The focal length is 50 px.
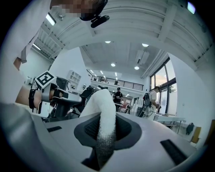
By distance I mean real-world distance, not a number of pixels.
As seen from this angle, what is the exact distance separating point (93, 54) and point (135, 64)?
5.911 metres

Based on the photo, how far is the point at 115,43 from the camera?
430.9cm

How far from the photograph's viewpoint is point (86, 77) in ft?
16.711

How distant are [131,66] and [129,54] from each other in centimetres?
187.1

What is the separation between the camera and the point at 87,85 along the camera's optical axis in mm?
5564

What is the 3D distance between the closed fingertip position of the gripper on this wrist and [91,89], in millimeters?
1980

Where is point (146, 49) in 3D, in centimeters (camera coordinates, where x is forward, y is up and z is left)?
(350.9, 355.1, -368.5)

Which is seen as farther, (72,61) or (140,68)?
(140,68)

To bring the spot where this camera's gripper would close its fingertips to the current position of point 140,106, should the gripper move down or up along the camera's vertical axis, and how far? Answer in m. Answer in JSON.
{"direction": "down", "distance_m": 2.663}

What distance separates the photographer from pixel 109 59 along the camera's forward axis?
21.884 feet

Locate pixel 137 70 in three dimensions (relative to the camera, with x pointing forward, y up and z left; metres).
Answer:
(6.680, 2.259, -4.193)

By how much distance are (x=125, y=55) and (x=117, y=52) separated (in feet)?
3.216

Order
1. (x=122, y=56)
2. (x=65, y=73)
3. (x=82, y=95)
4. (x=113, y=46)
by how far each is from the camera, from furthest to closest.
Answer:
1. (x=122, y=56)
2. (x=113, y=46)
3. (x=65, y=73)
4. (x=82, y=95)

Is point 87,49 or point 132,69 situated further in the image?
point 132,69

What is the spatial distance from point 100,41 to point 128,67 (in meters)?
6.580

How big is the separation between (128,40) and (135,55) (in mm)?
5051

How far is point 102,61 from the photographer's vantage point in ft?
24.194

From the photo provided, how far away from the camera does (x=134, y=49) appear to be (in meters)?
4.203

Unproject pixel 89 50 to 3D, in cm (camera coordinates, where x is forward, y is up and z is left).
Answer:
(587.4, 488.5, 257.5)

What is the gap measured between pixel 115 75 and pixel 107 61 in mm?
2539

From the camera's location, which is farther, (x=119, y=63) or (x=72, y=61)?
(x=119, y=63)

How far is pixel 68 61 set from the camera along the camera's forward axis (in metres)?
2.648

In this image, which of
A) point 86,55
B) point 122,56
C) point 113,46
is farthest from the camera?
point 86,55

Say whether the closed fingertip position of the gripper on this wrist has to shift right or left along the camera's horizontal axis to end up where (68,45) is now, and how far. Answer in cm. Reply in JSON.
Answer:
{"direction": "left", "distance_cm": 189.9}

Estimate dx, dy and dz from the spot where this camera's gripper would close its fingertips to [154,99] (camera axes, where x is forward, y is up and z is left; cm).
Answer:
(115.3, -36.8, -146.5)

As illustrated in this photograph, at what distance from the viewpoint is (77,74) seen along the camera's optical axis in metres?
3.808

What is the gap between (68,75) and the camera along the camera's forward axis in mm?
3049
